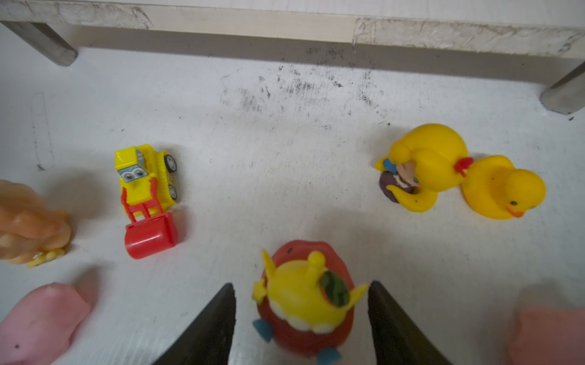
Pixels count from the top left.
The depth at the spot at pixel x=208, y=140 is 178 millimeters.
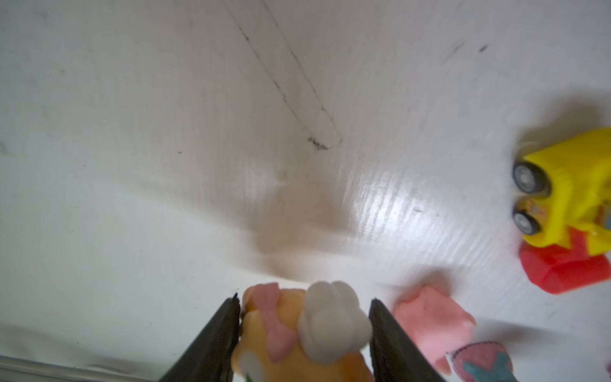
The depth at the spot at pixel x=272, y=245 is 123 millimeters.
